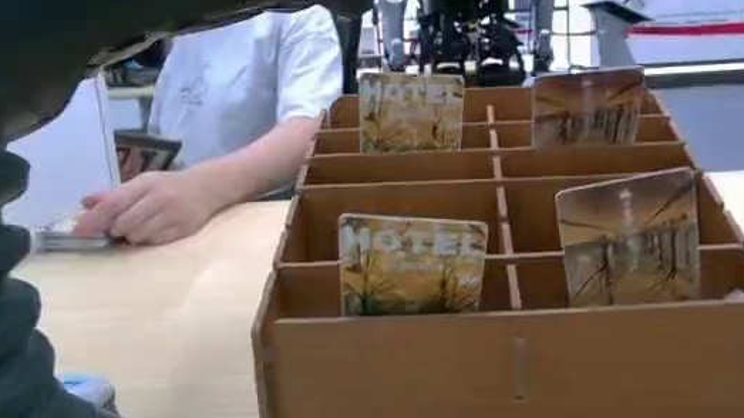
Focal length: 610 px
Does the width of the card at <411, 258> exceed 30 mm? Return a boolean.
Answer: true
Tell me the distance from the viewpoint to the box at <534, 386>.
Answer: 24.2 cm
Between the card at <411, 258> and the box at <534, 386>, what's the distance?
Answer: 7.2 cm
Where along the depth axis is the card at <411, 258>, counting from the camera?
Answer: 23.5 cm
